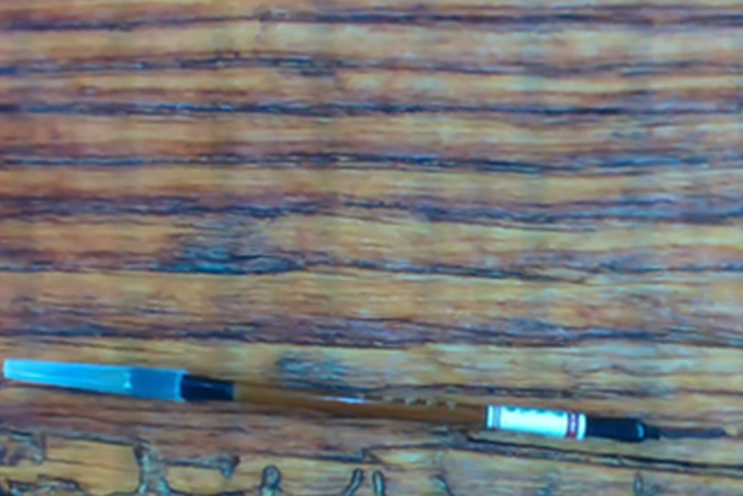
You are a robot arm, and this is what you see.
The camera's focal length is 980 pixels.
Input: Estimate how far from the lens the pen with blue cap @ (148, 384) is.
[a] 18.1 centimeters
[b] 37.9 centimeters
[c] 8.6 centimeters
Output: b
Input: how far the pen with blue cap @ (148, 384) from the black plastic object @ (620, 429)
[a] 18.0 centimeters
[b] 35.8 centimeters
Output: a
